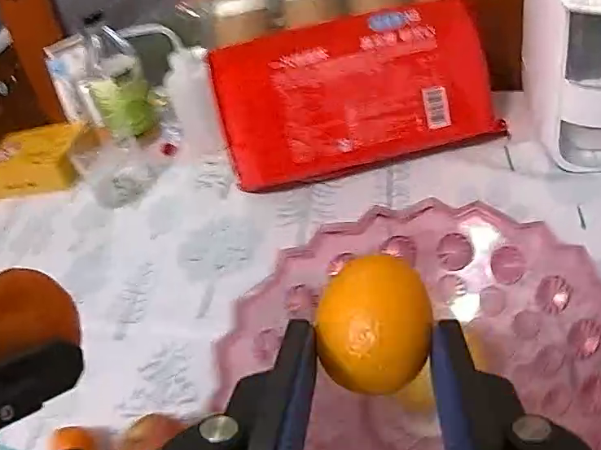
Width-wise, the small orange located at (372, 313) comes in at 2.8 cm.
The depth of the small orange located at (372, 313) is 11.5 cm.
